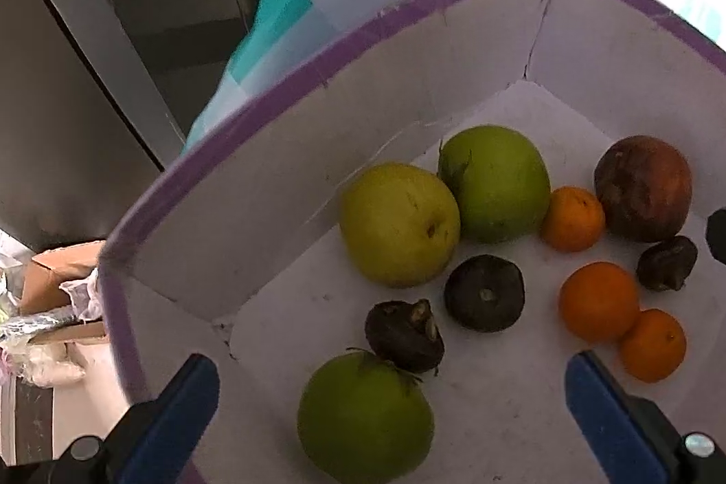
Question: Which way, left or right, is the correct direction to pan the camera to centre the brown apple?
Answer: Right

Question: Looking from the camera, should the label 'the yellow-green pear is on the left of the brown apple' be rejected?
Answer: No

